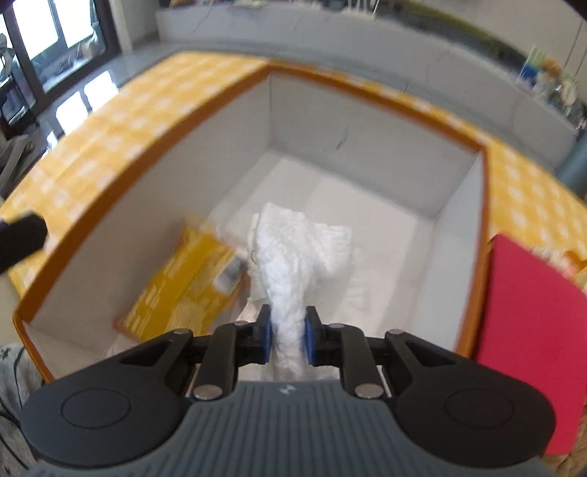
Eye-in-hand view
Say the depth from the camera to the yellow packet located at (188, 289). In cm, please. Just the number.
19.0
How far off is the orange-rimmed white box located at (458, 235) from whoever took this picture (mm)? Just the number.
169
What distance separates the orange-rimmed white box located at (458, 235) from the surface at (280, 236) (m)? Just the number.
0.128
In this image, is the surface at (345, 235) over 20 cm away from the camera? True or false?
false
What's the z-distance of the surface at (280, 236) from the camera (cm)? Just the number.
13.9
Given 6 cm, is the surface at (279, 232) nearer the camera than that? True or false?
false
